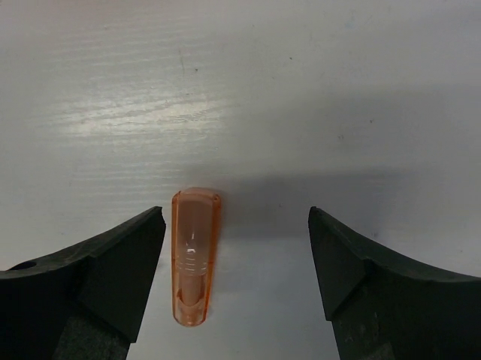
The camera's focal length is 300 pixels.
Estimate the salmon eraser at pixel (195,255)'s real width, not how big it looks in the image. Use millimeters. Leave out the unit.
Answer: 25
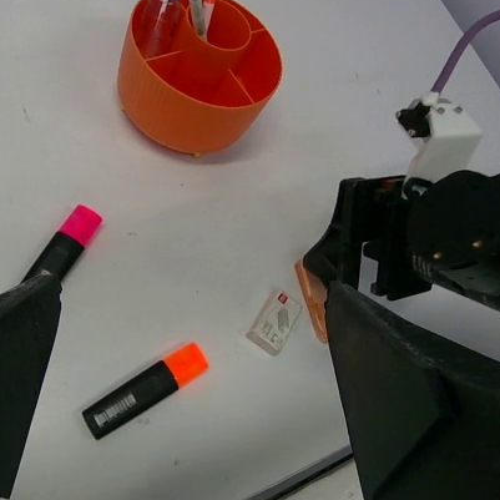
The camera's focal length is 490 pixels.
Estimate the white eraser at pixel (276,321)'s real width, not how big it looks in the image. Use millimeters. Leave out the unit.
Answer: 33
